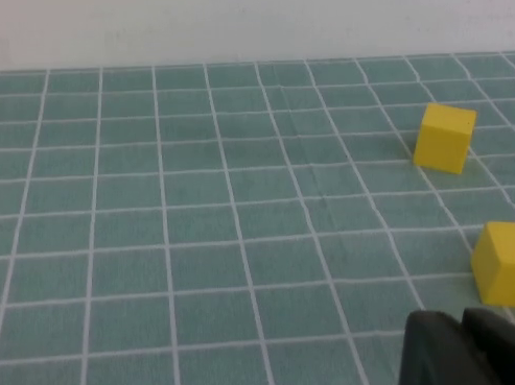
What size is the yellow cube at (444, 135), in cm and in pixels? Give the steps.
Real span: about 5.0 cm
Edges: (437, 169), (451, 106)
Span in pixels = sqrt((451 - 437)^2 + (169 - 106)^2) = 65 px
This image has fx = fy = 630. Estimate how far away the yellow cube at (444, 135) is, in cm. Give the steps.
Depth = focal length * real span / span in pixels = 630 * 5.0 / 65 = 48.5 cm
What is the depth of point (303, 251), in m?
0.419
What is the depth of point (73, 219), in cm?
44.3
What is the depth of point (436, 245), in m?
0.426
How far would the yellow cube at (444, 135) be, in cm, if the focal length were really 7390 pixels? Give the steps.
Depth = focal length * real span / span in pixels = 7390 * 5.0 / 65 = 568.5 cm
